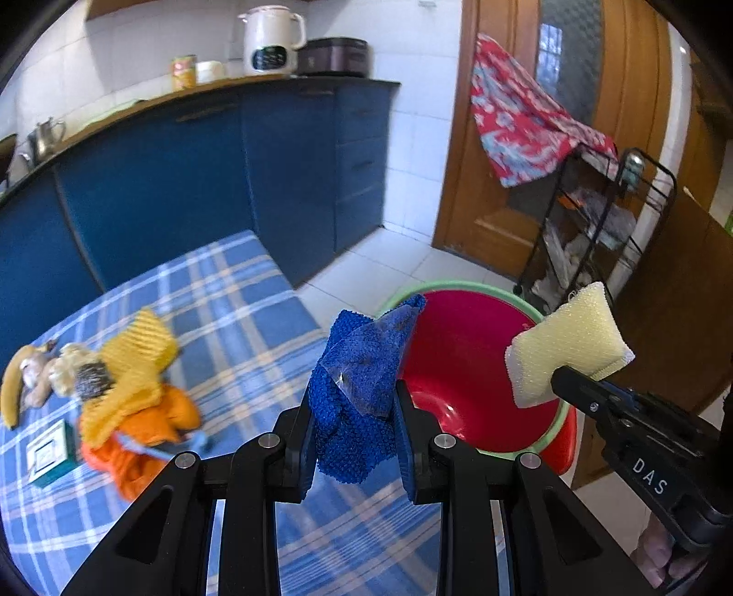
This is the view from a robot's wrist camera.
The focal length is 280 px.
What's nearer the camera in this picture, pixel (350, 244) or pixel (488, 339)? Pixel (488, 339)
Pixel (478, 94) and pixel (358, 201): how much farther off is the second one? 42.3 cm
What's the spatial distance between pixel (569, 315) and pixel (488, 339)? 26.8 cm
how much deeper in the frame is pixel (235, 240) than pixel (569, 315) 25.0 cm
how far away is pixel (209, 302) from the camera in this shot 29.2 cm
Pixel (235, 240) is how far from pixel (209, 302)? 13.8 cm
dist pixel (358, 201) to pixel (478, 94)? 71.3 cm
